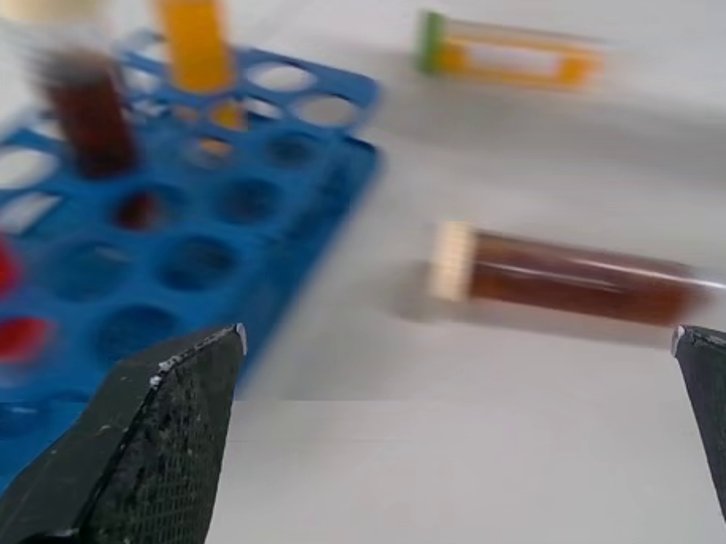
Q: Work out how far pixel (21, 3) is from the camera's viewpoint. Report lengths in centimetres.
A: That's 19.4 centimetres.
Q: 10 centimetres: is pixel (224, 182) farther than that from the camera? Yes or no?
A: yes
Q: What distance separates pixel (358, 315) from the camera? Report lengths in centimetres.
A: It's about 25.9 centimetres away.
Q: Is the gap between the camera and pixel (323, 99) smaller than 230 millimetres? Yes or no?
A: no
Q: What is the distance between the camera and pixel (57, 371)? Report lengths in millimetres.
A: About 187 millimetres from the camera.
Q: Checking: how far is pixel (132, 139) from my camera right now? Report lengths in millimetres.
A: That's 246 millimetres.
